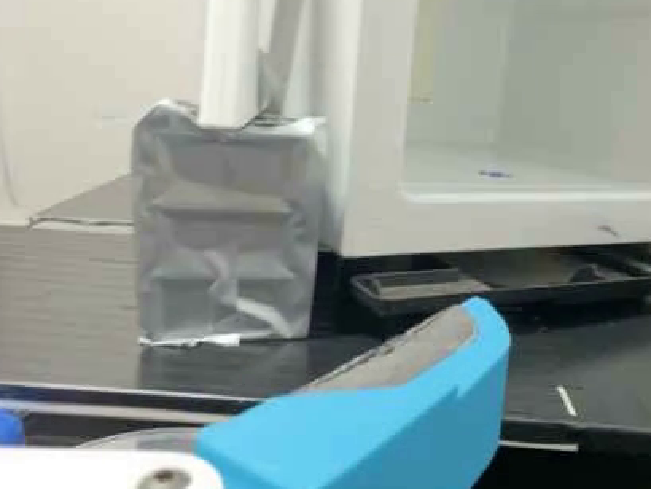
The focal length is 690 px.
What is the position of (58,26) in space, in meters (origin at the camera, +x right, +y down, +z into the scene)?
(-0.416, -0.344, 1.136)

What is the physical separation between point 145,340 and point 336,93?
0.543 feet

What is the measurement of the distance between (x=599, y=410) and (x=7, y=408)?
0.264m

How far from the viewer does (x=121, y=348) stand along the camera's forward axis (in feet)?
1.198

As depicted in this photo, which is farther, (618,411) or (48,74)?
(48,74)

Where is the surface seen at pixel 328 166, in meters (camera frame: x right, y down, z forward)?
(0.002, -0.044, 0.390)

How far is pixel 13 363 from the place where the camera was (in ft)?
1.134

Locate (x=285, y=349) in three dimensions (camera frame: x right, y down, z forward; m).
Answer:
(-0.020, 0.055, 0.368)

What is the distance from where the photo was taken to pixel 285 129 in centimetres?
35.2

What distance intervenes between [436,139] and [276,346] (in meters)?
0.397

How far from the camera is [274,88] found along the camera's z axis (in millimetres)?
406

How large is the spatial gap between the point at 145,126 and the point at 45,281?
0.171 m

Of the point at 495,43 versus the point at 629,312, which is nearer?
the point at 629,312

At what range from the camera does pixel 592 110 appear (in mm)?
601

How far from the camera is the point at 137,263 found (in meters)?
0.358

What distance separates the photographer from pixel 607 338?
39.3 cm

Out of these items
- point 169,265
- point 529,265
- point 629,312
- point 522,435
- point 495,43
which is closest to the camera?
point 522,435

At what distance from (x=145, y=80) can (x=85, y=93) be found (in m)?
0.101

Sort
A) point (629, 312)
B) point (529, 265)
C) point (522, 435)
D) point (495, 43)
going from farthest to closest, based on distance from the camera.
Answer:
point (495, 43) > point (529, 265) > point (629, 312) > point (522, 435)

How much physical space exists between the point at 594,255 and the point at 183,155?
31.2 cm

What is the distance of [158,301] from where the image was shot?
1.195 ft

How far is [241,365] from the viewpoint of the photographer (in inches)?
13.68
